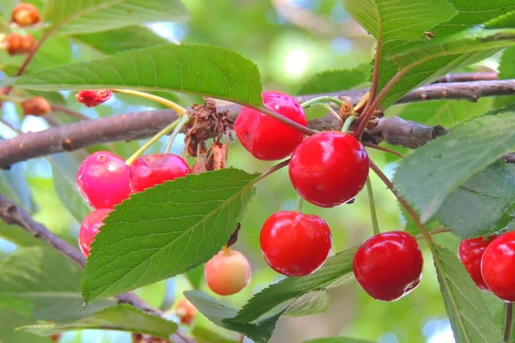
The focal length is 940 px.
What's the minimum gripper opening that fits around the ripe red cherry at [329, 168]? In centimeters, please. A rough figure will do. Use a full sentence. Width-wise, the ripe red cherry at [329, 168] comes in at 2 cm.
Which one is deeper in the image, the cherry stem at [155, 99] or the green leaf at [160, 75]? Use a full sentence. Comparing the green leaf at [160, 75] with the cherry stem at [155, 99], the object at greater depth is the cherry stem.
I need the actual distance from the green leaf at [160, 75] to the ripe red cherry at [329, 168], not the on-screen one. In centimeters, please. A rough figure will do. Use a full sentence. The direct distance between the green leaf at [160, 75] and the ripe red cherry at [329, 168] works out to 5 cm.
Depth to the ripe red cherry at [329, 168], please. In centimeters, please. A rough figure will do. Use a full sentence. The ripe red cherry at [329, 168] appears at a camera distance of 23 cm.
